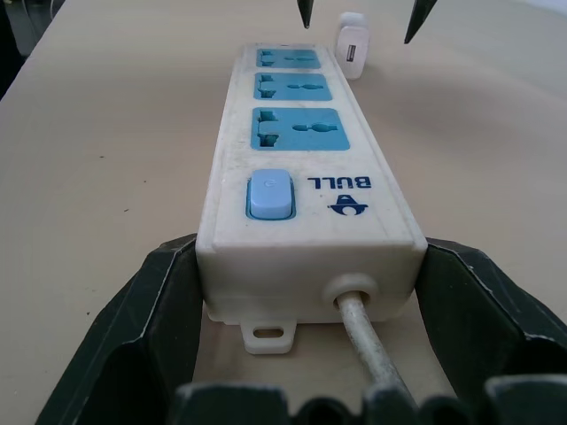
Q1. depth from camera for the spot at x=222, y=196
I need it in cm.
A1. 9.0 cm.

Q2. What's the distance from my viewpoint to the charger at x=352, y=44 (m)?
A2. 0.213 m.

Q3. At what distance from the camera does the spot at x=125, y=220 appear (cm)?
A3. 12.6 cm.

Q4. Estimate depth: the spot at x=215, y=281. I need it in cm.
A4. 8.6 cm.

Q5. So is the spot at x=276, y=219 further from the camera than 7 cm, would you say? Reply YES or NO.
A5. YES.

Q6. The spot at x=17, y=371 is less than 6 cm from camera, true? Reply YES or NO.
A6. NO.

